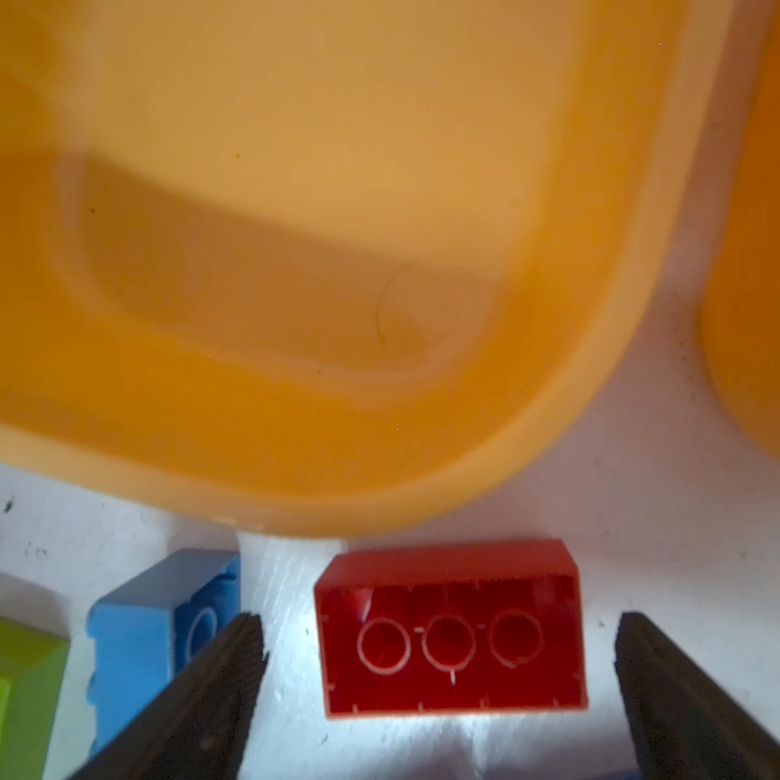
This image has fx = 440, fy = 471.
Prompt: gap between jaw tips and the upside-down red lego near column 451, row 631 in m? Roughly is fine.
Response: approximately 0.01 m

